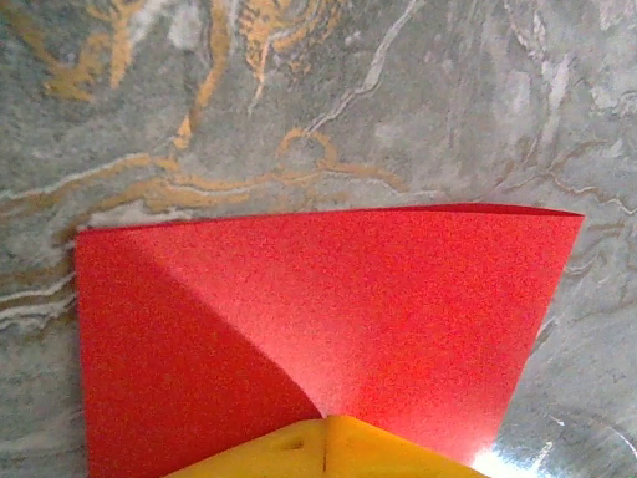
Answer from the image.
<question>distance camera the spot at pixel (125, 100)
A rough figure will do.</question>
<answer>Approximately 0.05m.</answer>
<question>distance camera the spot at pixel (621, 19)
A rough figure will do.</question>
<answer>Approximately 0.10m.</answer>
<question>distance camera the spot at pixel (312, 347)
A rough figure will do.</question>
<answer>Approximately 0.08m.</answer>
